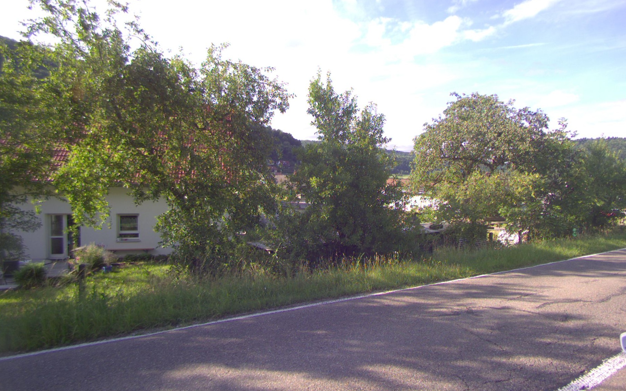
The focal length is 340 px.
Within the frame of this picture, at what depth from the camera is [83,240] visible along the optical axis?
53.3 feet

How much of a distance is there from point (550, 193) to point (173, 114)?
16806mm

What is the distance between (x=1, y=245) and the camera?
240 inches

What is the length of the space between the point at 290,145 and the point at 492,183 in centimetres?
736

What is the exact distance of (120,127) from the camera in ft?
32.6

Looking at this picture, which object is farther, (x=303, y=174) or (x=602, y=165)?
(x=602, y=165)

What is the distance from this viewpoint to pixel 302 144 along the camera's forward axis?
9.70 m

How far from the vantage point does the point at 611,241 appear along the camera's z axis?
42.3 feet

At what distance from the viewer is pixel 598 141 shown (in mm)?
19401

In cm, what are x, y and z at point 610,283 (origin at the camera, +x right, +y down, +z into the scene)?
(558, 159, 641)

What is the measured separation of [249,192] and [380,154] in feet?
14.8

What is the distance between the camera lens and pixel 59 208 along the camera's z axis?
1591 cm

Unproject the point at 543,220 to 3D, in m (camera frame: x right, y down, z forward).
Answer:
(9.69, 1.00, 14.34)

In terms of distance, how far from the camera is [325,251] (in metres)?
9.61

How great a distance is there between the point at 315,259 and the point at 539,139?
13679 mm

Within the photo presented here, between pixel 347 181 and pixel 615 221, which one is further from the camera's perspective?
pixel 615 221

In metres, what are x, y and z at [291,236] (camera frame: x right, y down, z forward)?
(-0.52, 0.94, 8.05)

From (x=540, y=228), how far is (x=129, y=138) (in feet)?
50.2

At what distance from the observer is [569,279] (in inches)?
263

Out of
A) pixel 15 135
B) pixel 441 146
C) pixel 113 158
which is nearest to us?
pixel 15 135

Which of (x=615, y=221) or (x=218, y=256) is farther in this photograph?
(x=615, y=221)

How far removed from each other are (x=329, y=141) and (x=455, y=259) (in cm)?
416

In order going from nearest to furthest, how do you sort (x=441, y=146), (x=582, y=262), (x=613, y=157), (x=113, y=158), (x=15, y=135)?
(x=15, y=135)
(x=582, y=262)
(x=113, y=158)
(x=441, y=146)
(x=613, y=157)
